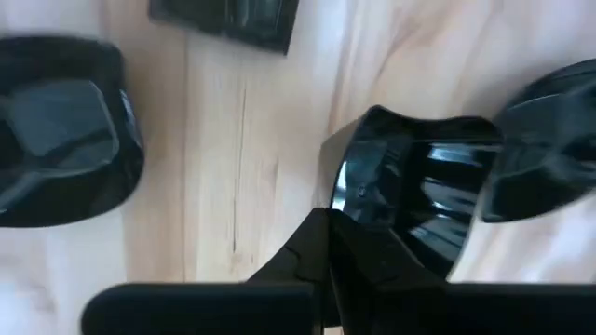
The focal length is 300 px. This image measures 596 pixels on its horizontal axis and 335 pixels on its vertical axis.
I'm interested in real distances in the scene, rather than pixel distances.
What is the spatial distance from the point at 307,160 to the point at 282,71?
5.4cm

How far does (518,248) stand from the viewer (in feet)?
0.766

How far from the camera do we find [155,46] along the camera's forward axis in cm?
15.2

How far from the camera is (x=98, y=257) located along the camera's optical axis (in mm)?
193

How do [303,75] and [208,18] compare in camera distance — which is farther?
[303,75]

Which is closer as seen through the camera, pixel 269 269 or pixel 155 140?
pixel 269 269

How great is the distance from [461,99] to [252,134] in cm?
12.7

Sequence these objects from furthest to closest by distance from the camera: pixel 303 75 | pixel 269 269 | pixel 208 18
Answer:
1. pixel 303 75
2. pixel 208 18
3. pixel 269 269

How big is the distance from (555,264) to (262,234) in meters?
0.240

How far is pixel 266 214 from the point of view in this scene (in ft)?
0.643

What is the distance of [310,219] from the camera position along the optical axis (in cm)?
9.6

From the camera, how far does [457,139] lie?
101mm

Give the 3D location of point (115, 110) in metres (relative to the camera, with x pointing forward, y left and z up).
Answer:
(0.145, 0.089, 0.028)

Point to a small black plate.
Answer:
(419, 209)

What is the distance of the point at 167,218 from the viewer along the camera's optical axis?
18.8cm

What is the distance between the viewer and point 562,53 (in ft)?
0.585

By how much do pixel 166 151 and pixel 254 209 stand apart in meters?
0.063

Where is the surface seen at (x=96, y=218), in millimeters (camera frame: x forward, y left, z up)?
(183, 124, -30)
